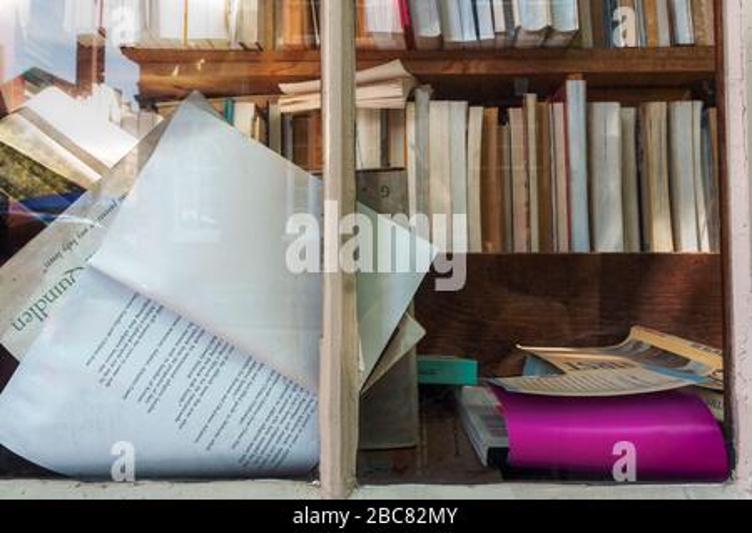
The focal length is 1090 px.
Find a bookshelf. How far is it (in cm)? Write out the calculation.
Position in the image: (498, 279)
Opposite edges: (127, 49), (724, 345)
Span in pixels = √((724 − 127)² + (345 − 49)²) = 666 px
Physical span ≈ 87.1 cm
Distance from the camera = focal length × physical span ÷ span in pixels = 1090 × 87.1 ÷ 666 = 142.6 cm
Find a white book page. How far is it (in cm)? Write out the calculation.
Position in the image: (221, 243)
Opposite edges: (161, 142), (311, 390)
Span in pixels = √((311 − 161)² + (390 − 142)²) = 290 px
Physical span ≈ 27.3 cm
Distance from the camera = focal length × physical span ÷ span in pixels = 1090 × 27.3 ÷ 290 = 102.6 cm
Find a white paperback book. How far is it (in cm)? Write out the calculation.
Position in the image: (605, 177)
Opposite edges: (604, 102), (609, 251)
Span in pixels = √((609 − 604)² + (251 − 102)²) = 149 px
Physical span ≈ 20.3 cm
Distance from the camera = focal length × physical span ÷ span in pixels = 1090 × 20.3 ÷ 149 = 148.5 cm
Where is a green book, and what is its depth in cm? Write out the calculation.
Position in the image: (447, 371)
Opposite edges: (418, 368), (477, 373)
Span in pixels = √((477 − 418)² + (373 − 368)²) = 59 px
Physical span ≈ 6.7 cm
Distance from the camera = focal length × physical span ÷ span in pixels = 1090 × 6.7 ÷ 59 = 123.8 cm
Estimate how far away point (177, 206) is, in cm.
103.7
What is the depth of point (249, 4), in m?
1.348
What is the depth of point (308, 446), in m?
1.009
